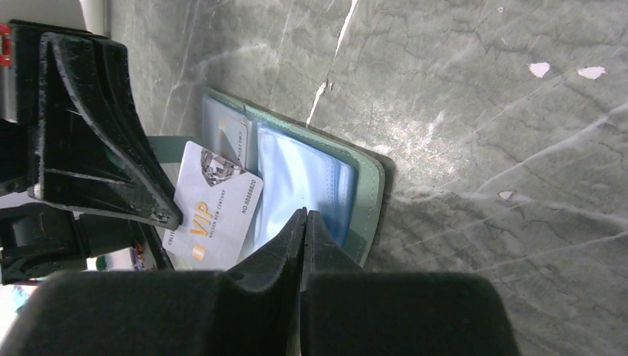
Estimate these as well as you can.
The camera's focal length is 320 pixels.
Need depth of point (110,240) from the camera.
428 mm
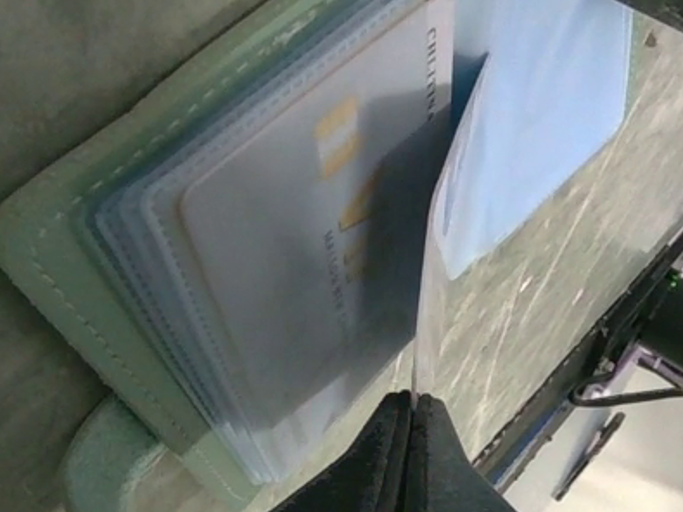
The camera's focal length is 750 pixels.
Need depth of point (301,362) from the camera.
138 mm
